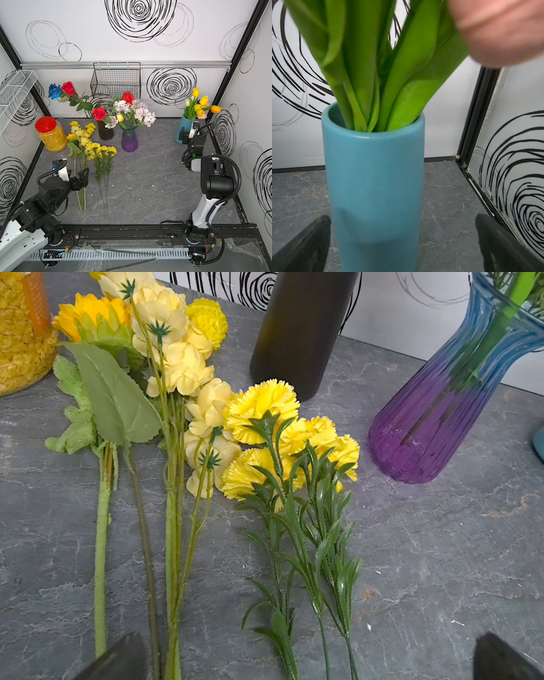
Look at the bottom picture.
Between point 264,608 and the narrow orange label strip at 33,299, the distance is 31.6 cm.
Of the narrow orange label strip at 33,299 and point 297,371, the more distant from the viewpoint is point 297,371.
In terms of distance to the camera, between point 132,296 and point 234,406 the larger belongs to point 132,296.
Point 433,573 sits 35.3 cm from the camera.
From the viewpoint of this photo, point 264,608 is 29.4 cm away.
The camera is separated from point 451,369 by 31.9 cm.
